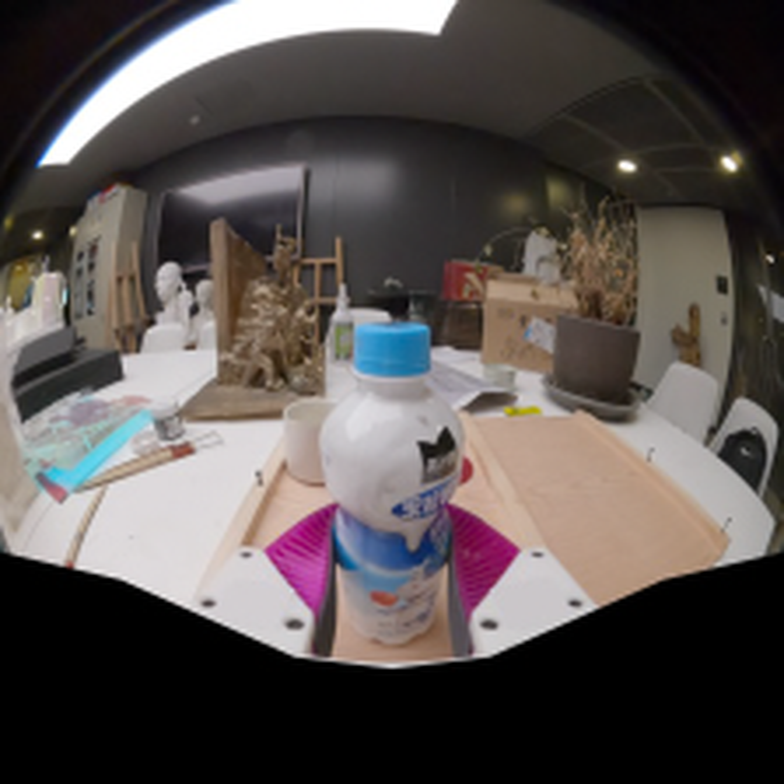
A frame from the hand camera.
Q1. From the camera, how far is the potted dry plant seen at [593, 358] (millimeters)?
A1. 543 mm

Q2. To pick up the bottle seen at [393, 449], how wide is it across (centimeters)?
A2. 4.4 cm

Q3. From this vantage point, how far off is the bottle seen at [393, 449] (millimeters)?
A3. 95 mm

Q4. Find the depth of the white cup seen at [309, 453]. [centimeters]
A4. 32.9 cm

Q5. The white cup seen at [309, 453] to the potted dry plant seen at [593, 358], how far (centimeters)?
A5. 57.3 cm

